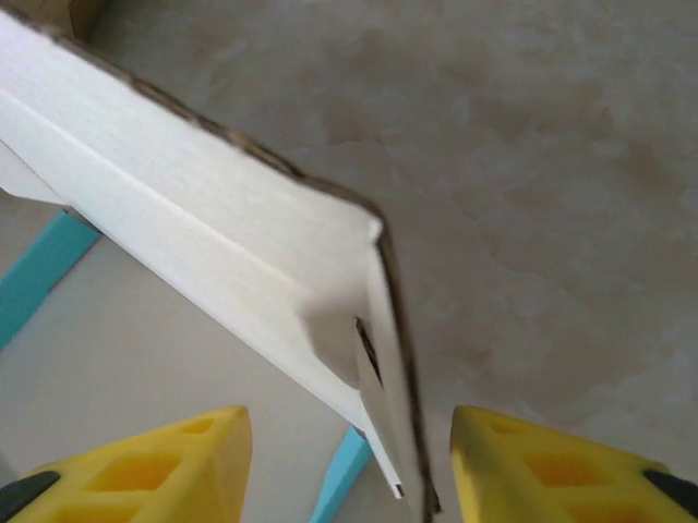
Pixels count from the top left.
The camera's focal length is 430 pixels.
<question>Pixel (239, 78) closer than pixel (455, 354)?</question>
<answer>no</answer>
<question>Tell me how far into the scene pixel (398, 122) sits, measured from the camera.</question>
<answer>24.8 cm</answer>
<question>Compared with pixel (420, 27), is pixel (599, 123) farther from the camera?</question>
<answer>no</answer>
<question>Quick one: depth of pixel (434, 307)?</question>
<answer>21.0 cm</answer>
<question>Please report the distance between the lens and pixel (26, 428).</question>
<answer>21.8 cm</answer>
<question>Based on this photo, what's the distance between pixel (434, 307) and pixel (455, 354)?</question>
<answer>2.4 cm</answer>
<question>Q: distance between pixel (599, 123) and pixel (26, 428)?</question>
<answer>34.2 cm</answer>
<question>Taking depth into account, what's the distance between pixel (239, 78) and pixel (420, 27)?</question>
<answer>11.9 cm</answer>
